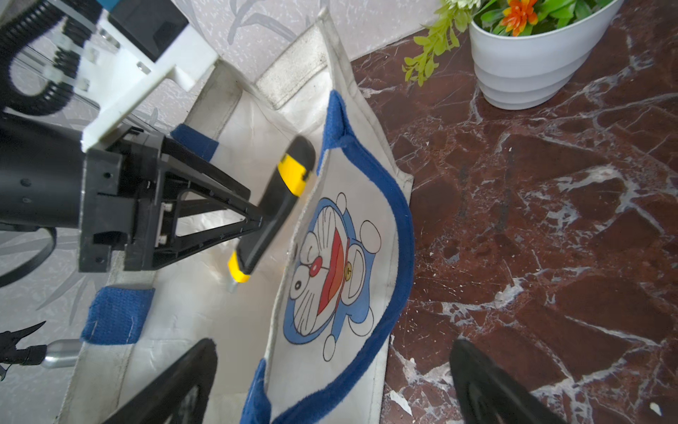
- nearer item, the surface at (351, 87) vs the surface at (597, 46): the surface at (351, 87)
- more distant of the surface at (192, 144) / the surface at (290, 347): the surface at (192, 144)
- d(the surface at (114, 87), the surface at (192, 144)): 8.8 cm
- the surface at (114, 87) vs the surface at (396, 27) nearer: the surface at (114, 87)
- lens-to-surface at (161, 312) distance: 19.9 cm
